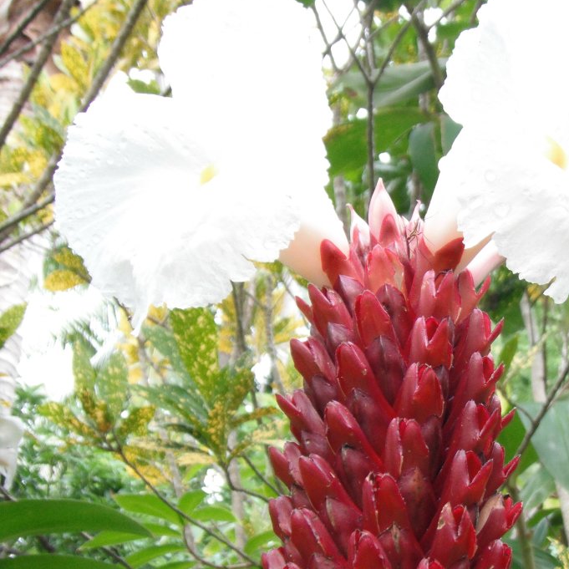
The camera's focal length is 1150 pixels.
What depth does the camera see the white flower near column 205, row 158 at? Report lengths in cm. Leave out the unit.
29.5
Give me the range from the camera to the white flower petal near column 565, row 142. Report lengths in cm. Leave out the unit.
28.6
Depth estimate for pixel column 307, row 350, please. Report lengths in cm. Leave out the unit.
28.9
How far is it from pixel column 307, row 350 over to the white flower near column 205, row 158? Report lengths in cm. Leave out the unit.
5.7
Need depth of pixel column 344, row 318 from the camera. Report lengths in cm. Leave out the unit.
28.6
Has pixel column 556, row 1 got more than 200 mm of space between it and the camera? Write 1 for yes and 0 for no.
1
